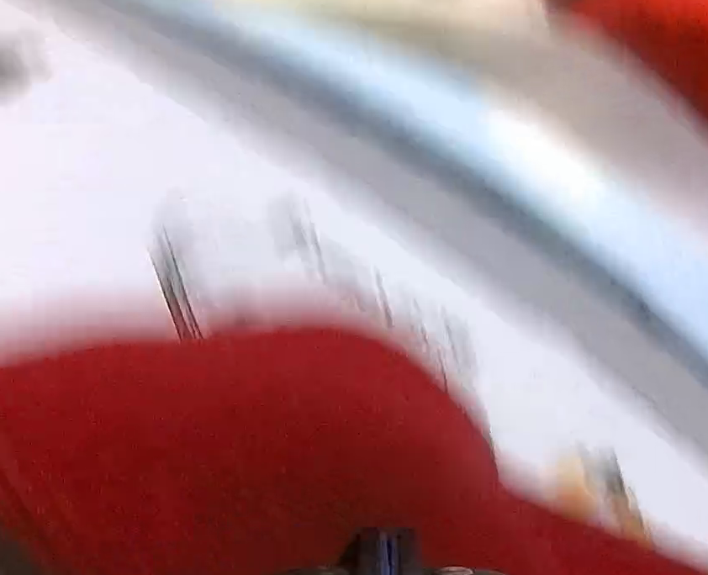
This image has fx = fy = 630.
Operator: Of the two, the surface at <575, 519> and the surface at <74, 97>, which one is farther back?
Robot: the surface at <74, 97>
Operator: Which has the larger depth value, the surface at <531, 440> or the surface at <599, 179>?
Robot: the surface at <599, 179>
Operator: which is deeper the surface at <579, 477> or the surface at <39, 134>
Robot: the surface at <39, 134>
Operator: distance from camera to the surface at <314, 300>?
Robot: around 0.294 m
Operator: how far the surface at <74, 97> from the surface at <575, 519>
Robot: around 0.371 m
